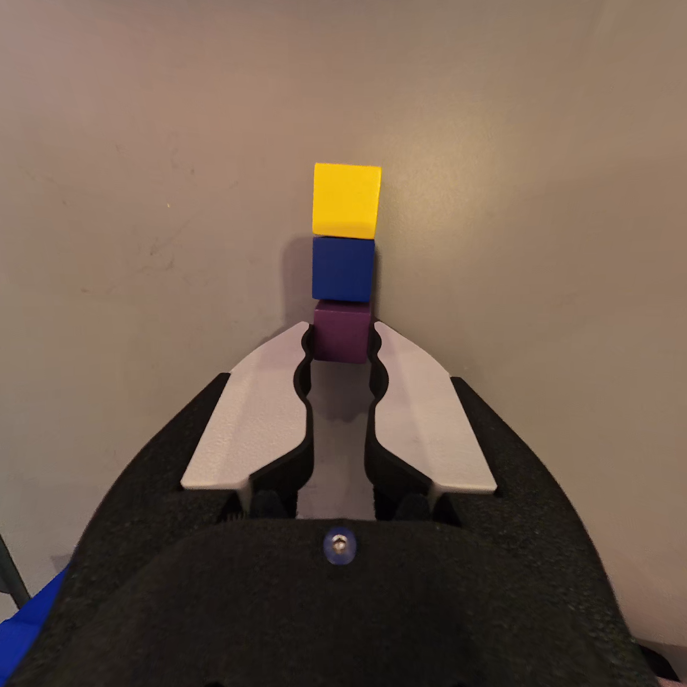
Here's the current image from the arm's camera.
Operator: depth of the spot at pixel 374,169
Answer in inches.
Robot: 4.2 inches
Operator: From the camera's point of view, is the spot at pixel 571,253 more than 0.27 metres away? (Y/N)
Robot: N
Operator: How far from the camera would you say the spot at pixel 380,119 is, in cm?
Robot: 12.1 centimetres
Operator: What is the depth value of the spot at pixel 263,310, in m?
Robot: 0.156 metres
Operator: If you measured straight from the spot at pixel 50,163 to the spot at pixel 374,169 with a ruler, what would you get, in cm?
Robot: 16.1 centimetres
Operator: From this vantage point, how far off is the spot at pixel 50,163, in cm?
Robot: 14.2 centimetres
